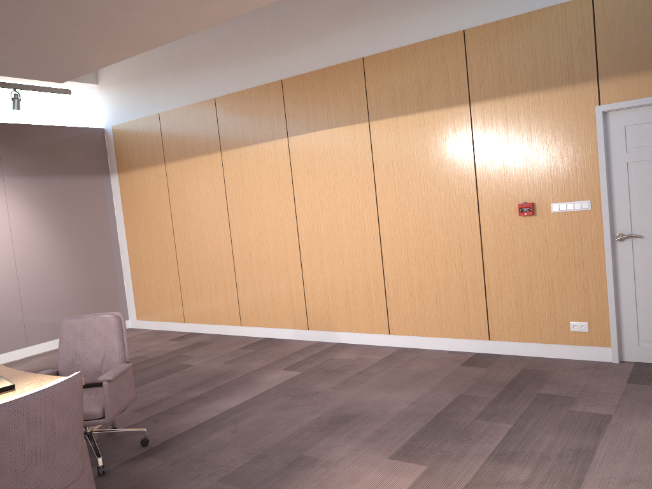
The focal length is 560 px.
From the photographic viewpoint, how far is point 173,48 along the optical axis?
7385 mm

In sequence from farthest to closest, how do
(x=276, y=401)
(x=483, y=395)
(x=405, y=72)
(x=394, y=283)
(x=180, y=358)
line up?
1. (x=180, y=358)
2. (x=394, y=283)
3. (x=405, y=72)
4. (x=276, y=401)
5. (x=483, y=395)

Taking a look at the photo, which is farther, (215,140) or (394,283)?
(215,140)

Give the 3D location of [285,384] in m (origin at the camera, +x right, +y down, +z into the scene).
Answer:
(-0.37, 1.27, 5.12)

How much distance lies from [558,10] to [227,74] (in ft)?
12.6

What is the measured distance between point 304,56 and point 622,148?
3374 mm

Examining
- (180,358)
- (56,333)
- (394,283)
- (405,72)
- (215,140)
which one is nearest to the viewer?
(405,72)

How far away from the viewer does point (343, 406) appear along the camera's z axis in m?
4.42

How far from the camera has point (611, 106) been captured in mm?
4557

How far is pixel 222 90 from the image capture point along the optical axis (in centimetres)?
698

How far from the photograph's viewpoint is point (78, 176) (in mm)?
8066

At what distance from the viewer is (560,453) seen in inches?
130

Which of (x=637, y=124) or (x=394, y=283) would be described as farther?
(x=394, y=283)

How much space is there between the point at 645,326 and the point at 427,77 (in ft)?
9.60

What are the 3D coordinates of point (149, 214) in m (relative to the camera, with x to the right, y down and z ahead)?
(-2.51, -0.43, 8.05)

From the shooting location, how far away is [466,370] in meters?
4.97

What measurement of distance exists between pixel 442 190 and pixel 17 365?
5534mm

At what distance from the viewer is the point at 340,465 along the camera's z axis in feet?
11.3

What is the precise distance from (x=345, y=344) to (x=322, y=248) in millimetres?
1107

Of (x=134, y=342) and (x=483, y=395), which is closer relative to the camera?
(x=483, y=395)

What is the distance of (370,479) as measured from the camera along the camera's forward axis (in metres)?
3.23

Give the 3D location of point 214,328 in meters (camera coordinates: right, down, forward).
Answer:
(-1.49, 1.12, 7.57)

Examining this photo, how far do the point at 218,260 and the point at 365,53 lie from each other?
325 centimetres
